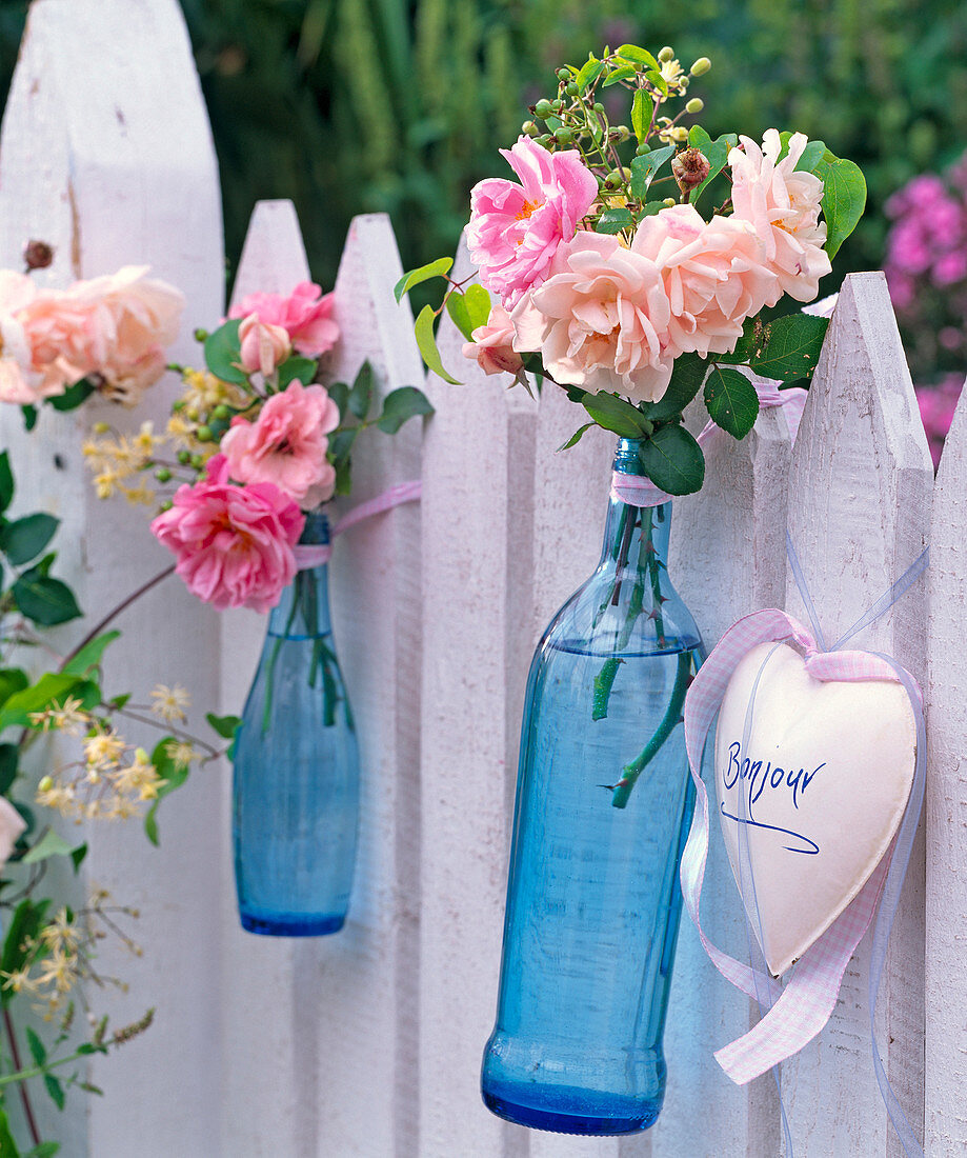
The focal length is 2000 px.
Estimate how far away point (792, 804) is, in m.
0.803
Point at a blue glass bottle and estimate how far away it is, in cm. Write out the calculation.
Pixel: (598, 844)
Edge pixels: (568, 1127), (638, 444)
Apparent span = √((638 − 568)² + (1127 − 444)²) = 687 px
Actual span ≈ 30.8 cm
Depth = focal length × actual span ÷ apparent span = 2000 × 30.8 ÷ 687 = 89.7 cm
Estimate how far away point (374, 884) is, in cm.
114.2
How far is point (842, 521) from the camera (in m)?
0.855
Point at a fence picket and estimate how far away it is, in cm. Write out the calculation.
Pixel: (843, 579)
Edge pixels: (864, 274), (871, 1156)
Apparent span = √((871 − 864)² + (1156 − 274)²) = 882 px
Actual span ≈ 37.4 cm
Depth = focal length × actual span ÷ apparent span = 2000 × 37.4 ÷ 882 = 84.8 cm
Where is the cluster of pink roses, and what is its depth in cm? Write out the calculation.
Pixel: (641, 278)
Edge pixels: (487, 288), (825, 236)
Apparent span = √((825 − 487)² + (288 − 236)²) = 342 px
Actual span ≈ 13.8 cm
Depth = focal length × actual span ÷ apparent span = 2000 × 13.8 ÷ 342 = 80.7 cm
